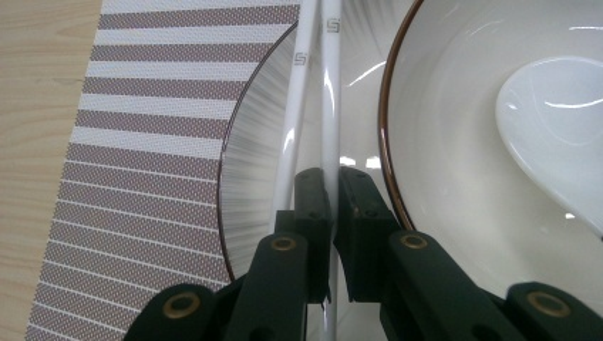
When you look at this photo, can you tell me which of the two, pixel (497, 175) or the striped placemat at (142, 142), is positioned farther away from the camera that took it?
The striped placemat at (142, 142)

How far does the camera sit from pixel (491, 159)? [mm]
Approx. 114 mm

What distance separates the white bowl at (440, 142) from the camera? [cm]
Approx. 11.6 cm

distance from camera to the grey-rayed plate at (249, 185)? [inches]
Approx. 5.4 in

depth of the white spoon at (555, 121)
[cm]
Approx. 10.4 cm

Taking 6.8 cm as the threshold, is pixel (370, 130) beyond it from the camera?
Yes

